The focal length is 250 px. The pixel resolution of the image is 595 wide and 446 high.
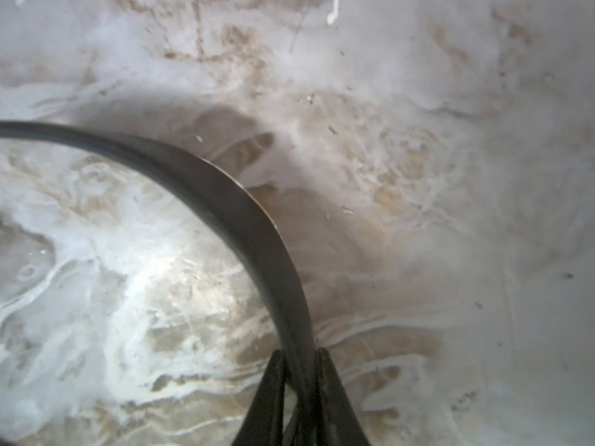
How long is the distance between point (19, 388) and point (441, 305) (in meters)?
0.17

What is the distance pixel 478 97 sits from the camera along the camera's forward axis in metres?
0.08

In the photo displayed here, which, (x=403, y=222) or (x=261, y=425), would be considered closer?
(x=261, y=425)

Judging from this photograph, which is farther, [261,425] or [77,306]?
[77,306]

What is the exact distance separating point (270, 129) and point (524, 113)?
0.09 m

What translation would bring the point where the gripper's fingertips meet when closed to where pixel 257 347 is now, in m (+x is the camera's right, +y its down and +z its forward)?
(-0.018, -0.005, 0.003)

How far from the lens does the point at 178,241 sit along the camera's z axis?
9.5 cm

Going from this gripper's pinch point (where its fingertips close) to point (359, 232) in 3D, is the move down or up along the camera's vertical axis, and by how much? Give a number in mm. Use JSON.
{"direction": "up", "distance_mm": 47}

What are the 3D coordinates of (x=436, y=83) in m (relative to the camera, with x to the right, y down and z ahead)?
(0.047, -0.044, 0.084)

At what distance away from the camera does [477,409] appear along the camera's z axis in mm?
96

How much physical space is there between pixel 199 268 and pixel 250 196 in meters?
0.03

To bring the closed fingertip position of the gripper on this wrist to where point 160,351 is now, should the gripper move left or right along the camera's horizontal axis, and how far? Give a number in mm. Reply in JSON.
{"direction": "left", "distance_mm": 57}

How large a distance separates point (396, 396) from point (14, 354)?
0.510 feet

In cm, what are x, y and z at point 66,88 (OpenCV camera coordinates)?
(-8.3, -4.5, 9.1)

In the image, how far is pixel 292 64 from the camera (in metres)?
0.09

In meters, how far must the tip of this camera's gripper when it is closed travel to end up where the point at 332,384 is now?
0.02

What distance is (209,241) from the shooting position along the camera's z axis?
0.09 m

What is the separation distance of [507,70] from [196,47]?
0.346 ft

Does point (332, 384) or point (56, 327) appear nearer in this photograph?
point (332, 384)

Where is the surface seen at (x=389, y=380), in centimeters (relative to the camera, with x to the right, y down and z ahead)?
(3.6, 5.7, 9.6)

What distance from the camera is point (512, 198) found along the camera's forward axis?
86 mm

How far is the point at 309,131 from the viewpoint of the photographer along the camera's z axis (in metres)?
0.09

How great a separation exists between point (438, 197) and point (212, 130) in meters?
0.08

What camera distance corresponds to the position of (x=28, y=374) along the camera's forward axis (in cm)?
10.5

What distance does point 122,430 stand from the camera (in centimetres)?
10.5
